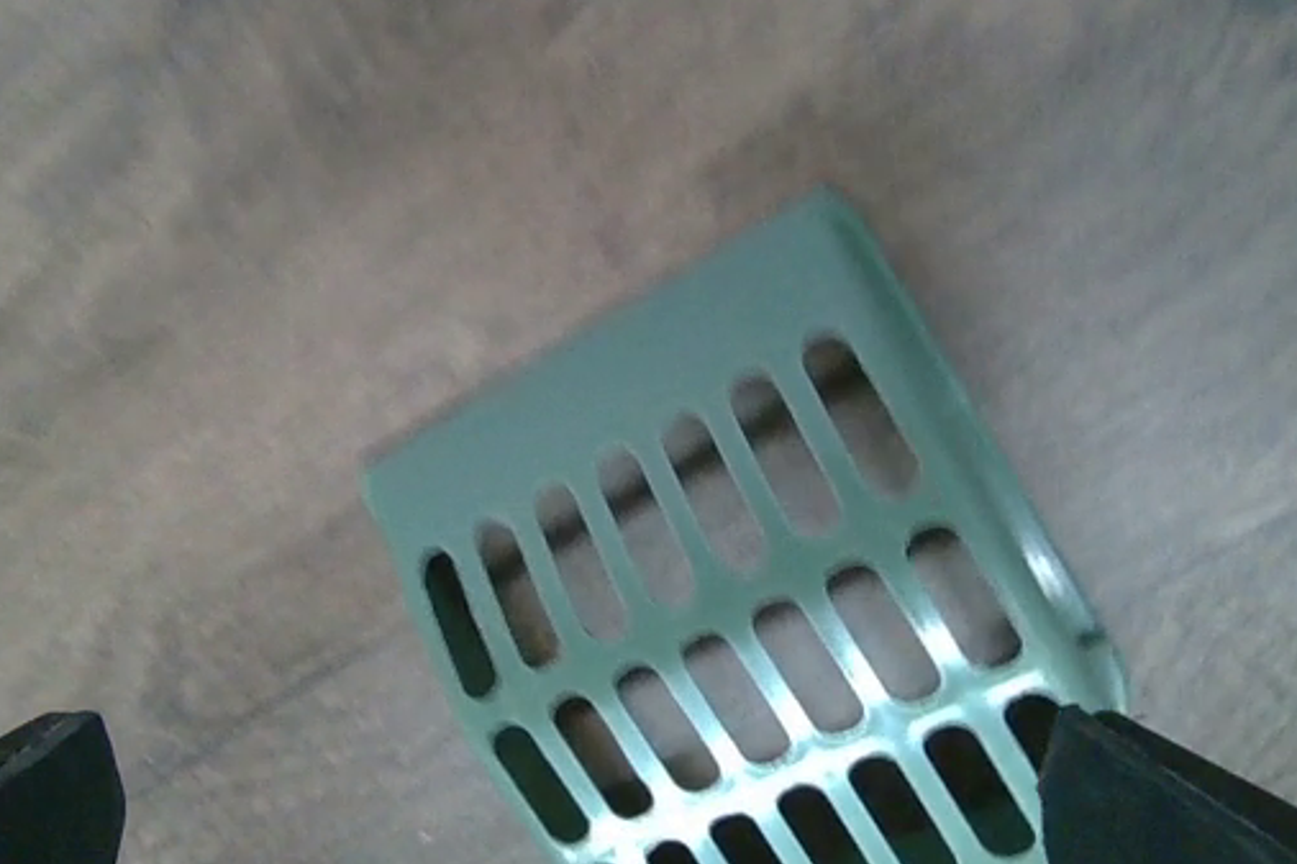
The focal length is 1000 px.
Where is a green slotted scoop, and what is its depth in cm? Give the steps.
Pixel: (752, 616)
Endpoints: (539, 845), (1048, 543)
Size in the image = √((1048 - 539)² + (845 - 543)²) = 592 px
Real size ≈ 8.2 cm
Distance from the camera = focal length × real size / size in the image = 1000 × 8.2 / 592 = 13.9 cm
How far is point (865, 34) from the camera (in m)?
0.130
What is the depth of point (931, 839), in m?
0.136
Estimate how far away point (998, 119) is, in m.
0.129
